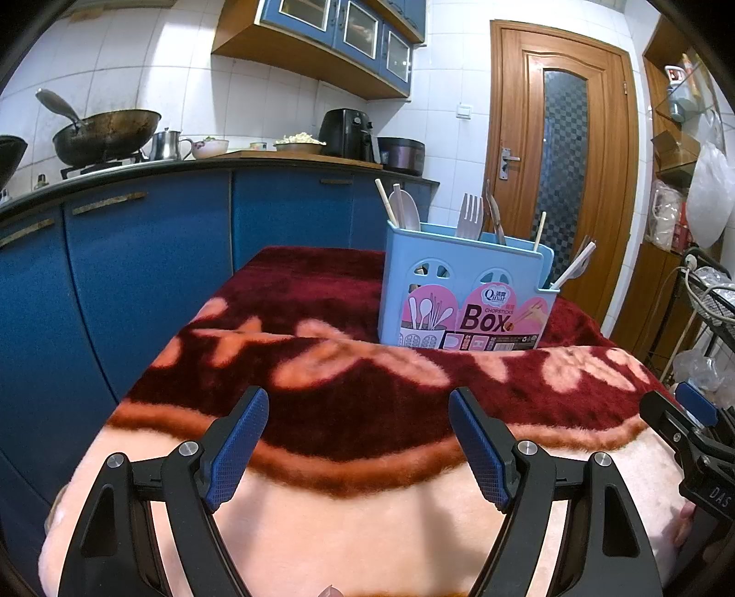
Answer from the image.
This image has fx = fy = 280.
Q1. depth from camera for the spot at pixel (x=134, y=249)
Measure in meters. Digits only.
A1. 0.400

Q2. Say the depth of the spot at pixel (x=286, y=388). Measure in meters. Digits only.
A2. 0.196

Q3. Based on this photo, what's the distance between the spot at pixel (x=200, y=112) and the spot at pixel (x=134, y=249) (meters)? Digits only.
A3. 0.747

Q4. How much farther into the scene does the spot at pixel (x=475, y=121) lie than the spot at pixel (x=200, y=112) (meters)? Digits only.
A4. 0.452

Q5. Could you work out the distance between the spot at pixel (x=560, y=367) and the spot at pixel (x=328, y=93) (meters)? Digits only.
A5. 1.621

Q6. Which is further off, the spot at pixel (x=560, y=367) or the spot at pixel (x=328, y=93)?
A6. spot at pixel (x=328, y=93)

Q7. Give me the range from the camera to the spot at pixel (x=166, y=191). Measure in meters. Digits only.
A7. 0.415

